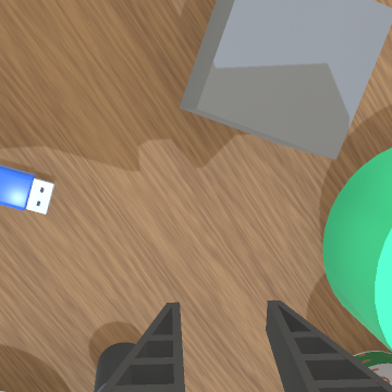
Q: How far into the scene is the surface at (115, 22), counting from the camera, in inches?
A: 7.4 inches
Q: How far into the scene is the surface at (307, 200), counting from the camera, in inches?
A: 8.6 inches
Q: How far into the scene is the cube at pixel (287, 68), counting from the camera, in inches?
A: 5.9 inches
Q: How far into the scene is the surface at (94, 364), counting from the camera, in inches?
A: 8.6 inches
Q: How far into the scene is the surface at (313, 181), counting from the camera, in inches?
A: 8.5 inches
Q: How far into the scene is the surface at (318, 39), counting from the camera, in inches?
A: 5.9 inches
